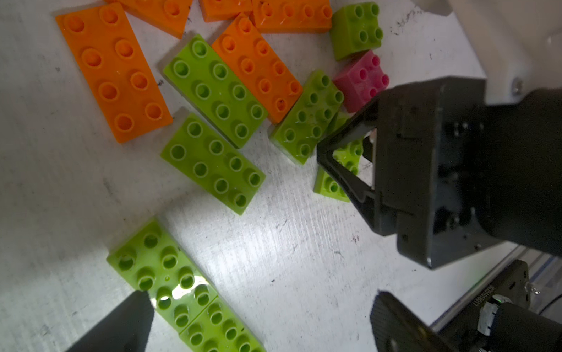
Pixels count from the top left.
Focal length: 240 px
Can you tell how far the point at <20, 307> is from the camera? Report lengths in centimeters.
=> The camera is 11.5 cm from the point at <20, 307>.
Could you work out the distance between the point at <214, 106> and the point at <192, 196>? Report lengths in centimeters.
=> Best guess: 5.5 cm.
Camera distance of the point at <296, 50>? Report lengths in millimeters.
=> Estimated at 177 mm.
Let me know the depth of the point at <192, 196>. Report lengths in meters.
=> Roughly 0.151 m.
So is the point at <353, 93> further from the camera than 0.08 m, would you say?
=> yes
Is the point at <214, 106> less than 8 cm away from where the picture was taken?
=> no
